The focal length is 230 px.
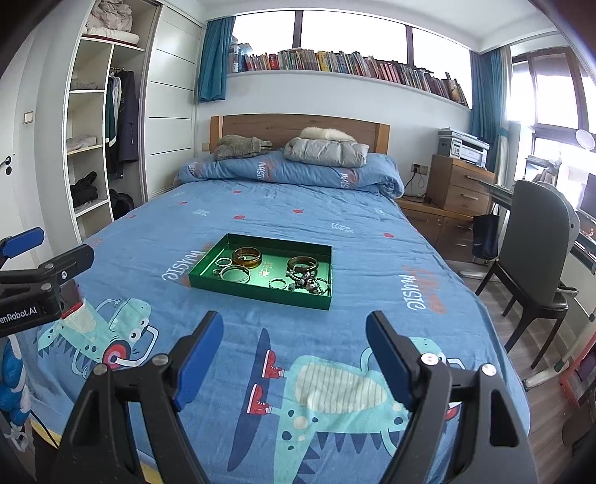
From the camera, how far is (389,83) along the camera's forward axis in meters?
1.445

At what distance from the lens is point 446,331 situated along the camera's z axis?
368 millimetres

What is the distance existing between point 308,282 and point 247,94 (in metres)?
1.903

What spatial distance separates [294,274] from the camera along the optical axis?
524 millimetres

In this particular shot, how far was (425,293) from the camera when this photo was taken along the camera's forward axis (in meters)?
0.481

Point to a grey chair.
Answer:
[536,238]

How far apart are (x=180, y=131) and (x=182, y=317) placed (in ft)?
6.267

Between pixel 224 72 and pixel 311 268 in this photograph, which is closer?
pixel 311 268

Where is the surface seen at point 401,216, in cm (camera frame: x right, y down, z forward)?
(56.5, -18.2, 111.0)

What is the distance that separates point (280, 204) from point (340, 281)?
2.047 ft

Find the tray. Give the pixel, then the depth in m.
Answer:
(257,295), 0.438 m

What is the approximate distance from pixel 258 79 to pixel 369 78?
95.8 centimetres

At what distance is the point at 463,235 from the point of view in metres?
1.539

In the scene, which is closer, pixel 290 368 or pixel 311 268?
pixel 290 368

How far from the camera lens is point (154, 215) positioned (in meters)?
0.863

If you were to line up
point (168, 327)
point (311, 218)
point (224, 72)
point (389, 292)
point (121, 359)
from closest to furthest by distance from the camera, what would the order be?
point (121, 359), point (168, 327), point (389, 292), point (311, 218), point (224, 72)

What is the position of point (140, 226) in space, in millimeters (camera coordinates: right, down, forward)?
(-608, -94, 750)

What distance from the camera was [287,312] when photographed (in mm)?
419

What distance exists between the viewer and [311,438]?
216 millimetres

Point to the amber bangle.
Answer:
(247,256)
